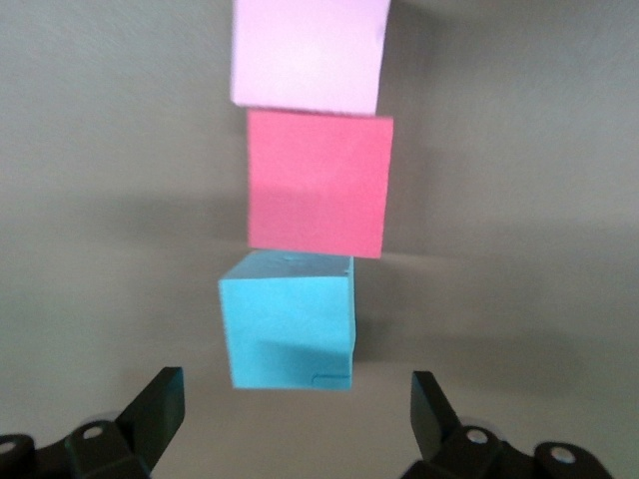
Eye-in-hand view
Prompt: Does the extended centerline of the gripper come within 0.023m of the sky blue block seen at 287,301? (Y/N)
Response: N

